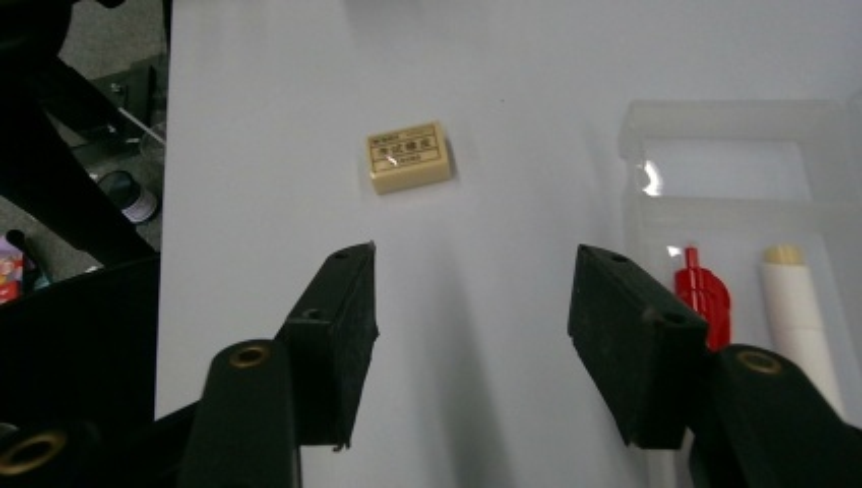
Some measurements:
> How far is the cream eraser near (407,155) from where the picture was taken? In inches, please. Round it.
Around 7 inches
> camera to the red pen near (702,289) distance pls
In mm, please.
Around 143 millimeters
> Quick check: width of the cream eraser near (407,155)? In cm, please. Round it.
Around 3 centimeters
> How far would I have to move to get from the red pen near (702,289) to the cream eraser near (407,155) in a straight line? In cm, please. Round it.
Around 12 centimeters
